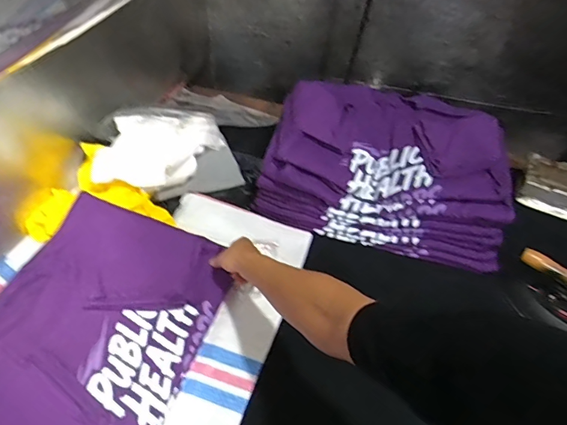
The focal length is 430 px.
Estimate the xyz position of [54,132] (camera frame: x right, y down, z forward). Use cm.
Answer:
(-50.6, -17.6, 94.9)

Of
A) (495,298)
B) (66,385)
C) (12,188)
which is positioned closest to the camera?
(66,385)

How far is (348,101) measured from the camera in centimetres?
103.4

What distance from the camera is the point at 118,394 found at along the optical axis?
0.682 metres

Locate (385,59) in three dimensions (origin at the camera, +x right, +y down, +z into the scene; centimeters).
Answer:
(35.3, -53.0, 148.8)

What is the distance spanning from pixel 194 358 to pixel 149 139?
44.5 centimetres

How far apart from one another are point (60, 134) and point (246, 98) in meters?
0.607

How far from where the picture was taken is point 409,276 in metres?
0.978

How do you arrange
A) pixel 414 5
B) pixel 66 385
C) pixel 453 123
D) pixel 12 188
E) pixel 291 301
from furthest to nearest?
1. pixel 414 5
2. pixel 453 123
3. pixel 12 188
4. pixel 66 385
5. pixel 291 301

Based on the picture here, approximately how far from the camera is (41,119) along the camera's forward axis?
0.909 m

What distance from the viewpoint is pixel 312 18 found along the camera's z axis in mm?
1389

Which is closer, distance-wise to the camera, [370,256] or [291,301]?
[291,301]

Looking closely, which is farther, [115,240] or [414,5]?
[414,5]

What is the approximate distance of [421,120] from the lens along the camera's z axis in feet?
3.371

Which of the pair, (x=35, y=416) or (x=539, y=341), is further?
(x=539, y=341)

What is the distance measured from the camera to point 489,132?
3.249 feet

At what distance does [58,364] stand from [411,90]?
1408 millimetres

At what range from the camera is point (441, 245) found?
93.6 cm

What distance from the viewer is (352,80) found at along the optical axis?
61.12 inches

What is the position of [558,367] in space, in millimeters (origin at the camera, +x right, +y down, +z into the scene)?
(570, 321, 887)

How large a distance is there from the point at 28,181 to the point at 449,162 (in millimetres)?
888

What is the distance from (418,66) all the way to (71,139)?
1144 mm

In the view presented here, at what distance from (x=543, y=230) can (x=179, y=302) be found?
0.927m
